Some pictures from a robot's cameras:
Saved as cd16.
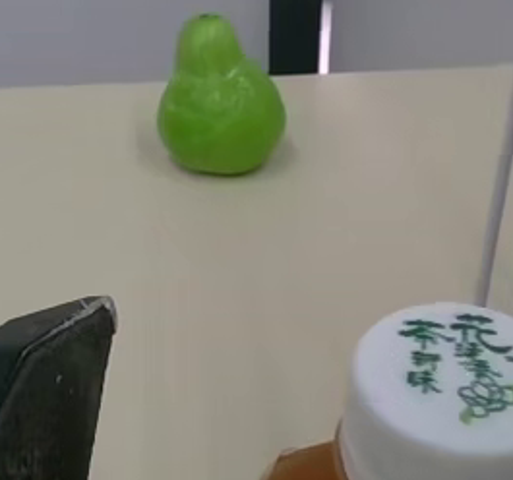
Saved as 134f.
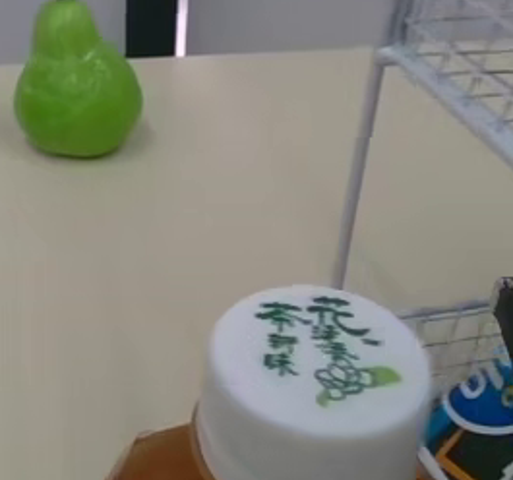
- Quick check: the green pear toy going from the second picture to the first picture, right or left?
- Right.
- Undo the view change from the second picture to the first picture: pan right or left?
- Right.
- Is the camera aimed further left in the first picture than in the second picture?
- Yes.
